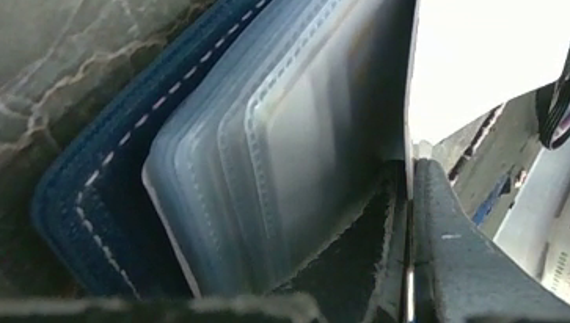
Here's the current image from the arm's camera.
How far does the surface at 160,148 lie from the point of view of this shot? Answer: roughly 0.084 m
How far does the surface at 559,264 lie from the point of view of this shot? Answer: roughly 0.720 m
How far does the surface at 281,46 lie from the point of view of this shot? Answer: roughly 0.092 m
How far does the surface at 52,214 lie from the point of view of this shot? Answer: roughly 0.082 m
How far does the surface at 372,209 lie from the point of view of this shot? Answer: roughly 0.112 m
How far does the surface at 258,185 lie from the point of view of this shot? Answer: roughly 0.096 m
